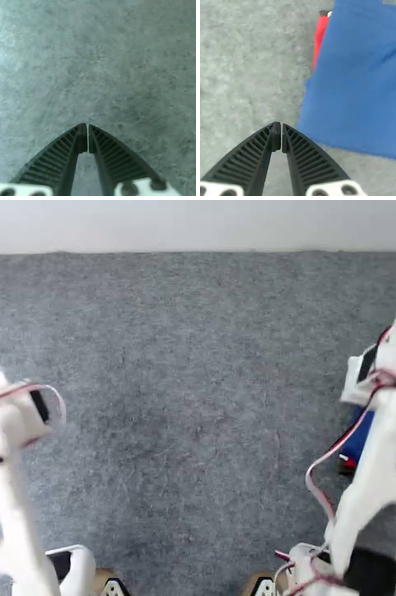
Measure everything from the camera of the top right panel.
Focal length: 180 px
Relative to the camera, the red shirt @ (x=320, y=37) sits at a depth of 0.235 m.
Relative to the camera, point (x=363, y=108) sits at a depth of 0.214 m.
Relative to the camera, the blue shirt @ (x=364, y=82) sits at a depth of 0.216 m.
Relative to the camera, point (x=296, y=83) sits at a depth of 0.285 m.
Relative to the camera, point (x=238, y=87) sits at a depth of 0.282 m.
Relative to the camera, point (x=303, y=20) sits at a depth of 0.281 m.
